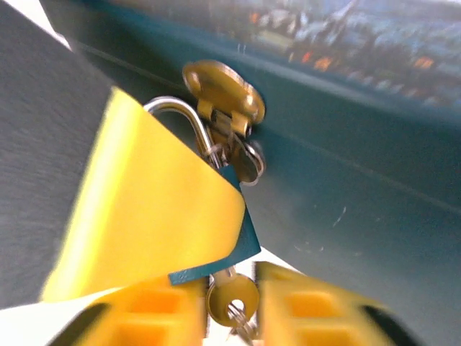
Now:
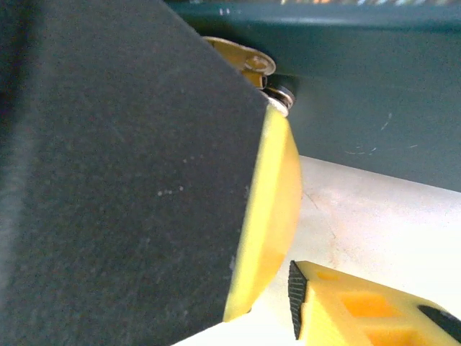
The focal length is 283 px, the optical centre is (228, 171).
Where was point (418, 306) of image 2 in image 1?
on the gripper
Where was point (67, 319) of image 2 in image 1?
on the gripper
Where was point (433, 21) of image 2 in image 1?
out of view
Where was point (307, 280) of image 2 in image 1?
on the gripper
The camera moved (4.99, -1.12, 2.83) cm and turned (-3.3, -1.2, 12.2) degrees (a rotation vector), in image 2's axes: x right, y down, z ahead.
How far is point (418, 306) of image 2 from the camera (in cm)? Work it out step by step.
Same point in image 1: it moves with the camera, so can't triangulate
Depth ≈ 6.2 cm
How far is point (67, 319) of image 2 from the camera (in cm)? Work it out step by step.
Same point in image 1: it moves with the camera, so can't triangulate
Depth ≈ 3.5 cm
